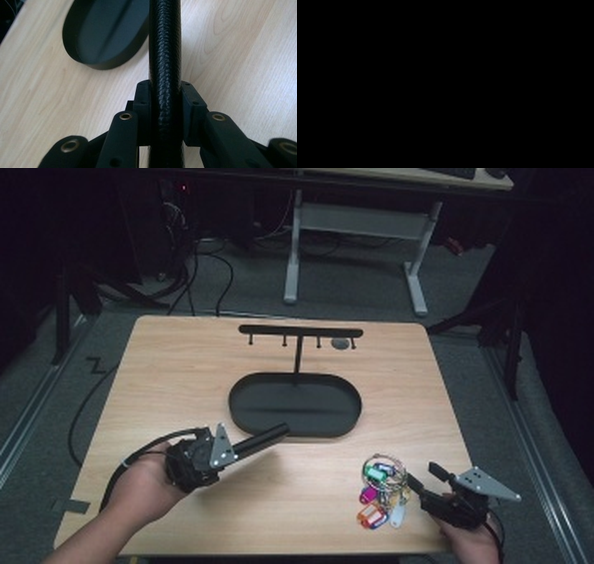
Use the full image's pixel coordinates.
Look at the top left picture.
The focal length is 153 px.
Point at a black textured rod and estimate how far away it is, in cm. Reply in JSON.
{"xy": [164, 63], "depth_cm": 9.2}
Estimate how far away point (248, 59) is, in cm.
18.7
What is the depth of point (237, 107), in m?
0.181
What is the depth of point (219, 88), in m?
0.191
